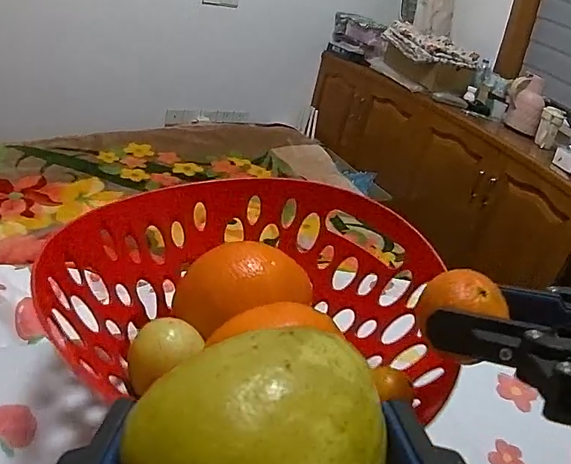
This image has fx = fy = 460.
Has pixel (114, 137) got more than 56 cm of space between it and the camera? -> Yes
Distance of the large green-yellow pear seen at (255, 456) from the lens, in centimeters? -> 7.6 cm
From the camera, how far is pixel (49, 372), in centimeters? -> 25.9 cm
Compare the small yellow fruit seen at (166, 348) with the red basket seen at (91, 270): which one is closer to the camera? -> The small yellow fruit
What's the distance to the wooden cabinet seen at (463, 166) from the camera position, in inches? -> 61.3 in
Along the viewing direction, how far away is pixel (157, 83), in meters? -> 1.973 m
